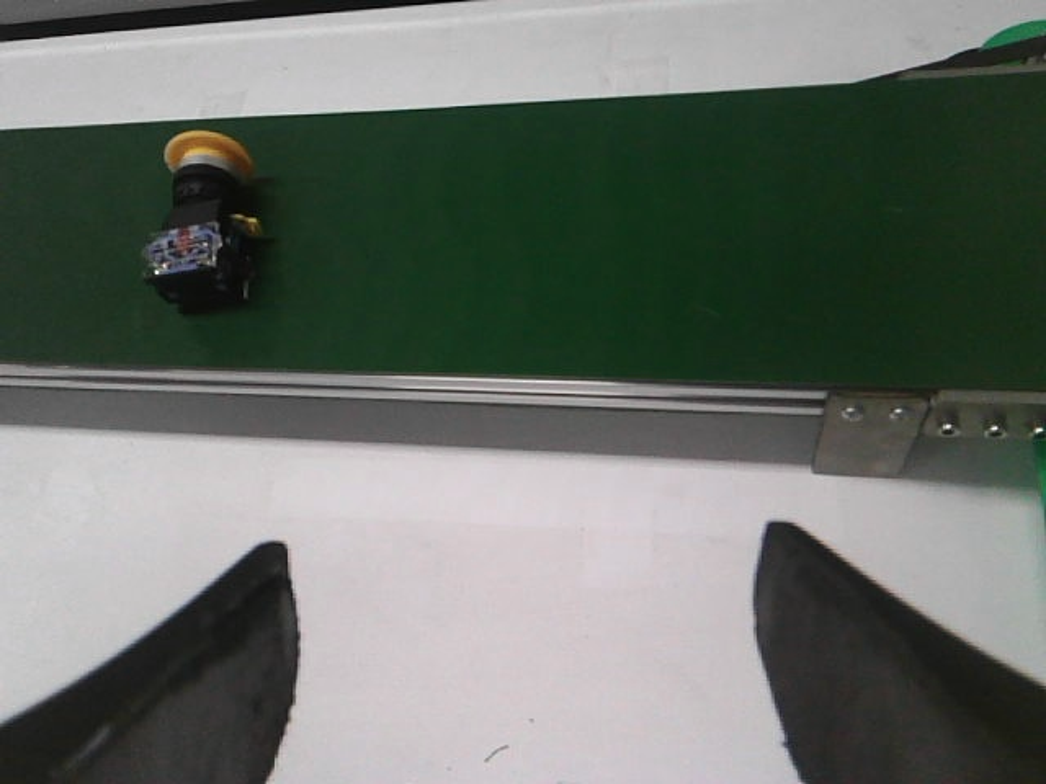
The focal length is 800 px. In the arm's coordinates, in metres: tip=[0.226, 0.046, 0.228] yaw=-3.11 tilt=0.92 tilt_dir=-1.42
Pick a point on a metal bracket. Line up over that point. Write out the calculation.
Metal bracket: at (870, 432)
Where the gripper would land: (637, 762)
Error right in the image ≈ 0.100 m
Error up in the image ≈ 0.105 m
Image right, in the arm's axes = (cos(yaw), sin(yaw)) = (cos(-3.11), sin(-3.11)) = (-1.000, -0.032)
Image up, in the arm's axes = (-sin(yaw), cos(yaw)) = (0.032, -1.000)
Move = error right * image right + error up * image up = 0.100 * (-1.000, -0.032) + 0.105 * (0.032, -1.000) = (-0.097, -0.108) m
New position = tip + move = (0.226, 0.046) + (-0.097, -0.108) = (0.129, -0.062) m
Length of the move = sqrt((-0.097)^2 + (-0.108)^2) = 0.145 m
Lined up already (within 0.02 m)? 0.145 >= 0.02, so no
